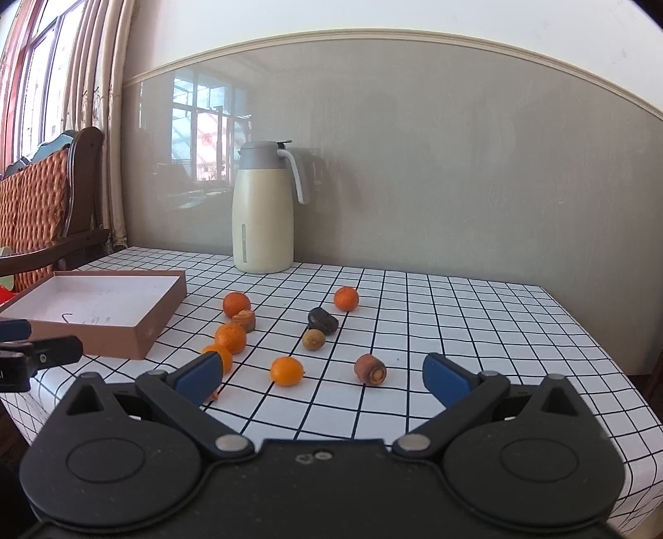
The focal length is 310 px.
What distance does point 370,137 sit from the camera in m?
0.62

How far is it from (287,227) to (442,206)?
0.34 metres

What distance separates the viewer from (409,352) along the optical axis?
14.81 inches

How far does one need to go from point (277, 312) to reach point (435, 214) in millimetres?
410

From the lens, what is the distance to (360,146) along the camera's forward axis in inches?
25.09

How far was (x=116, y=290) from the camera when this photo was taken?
497mm

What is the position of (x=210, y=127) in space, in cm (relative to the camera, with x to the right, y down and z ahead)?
(-29.6, -40.6, 70.1)

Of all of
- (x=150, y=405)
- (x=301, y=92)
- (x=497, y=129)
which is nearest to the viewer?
(x=150, y=405)

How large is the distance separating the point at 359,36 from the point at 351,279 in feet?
1.86

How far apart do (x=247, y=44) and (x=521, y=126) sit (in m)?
0.69

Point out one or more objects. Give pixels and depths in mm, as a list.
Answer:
- dark fruit [322, 320]: 404 mm
- shallow brown cardboard box [162, 311]: 402 mm
- cream thermos jug [265, 207]: 594 mm
- brown round fruit [313, 339]: 369 mm

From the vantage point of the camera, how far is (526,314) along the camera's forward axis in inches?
18.60

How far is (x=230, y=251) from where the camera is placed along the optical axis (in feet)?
2.61

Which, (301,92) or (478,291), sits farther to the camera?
(301,92)

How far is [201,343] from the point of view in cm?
37.9

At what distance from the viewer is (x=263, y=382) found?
31.6cm

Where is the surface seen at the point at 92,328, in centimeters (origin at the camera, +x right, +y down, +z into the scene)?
(-28.9, 5.7, 30.4)

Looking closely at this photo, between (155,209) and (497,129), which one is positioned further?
(155,209)
